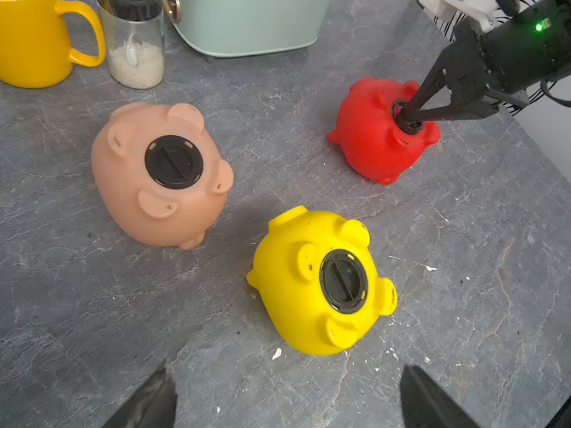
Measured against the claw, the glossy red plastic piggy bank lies right.
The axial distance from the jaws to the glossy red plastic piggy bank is 288 mm.
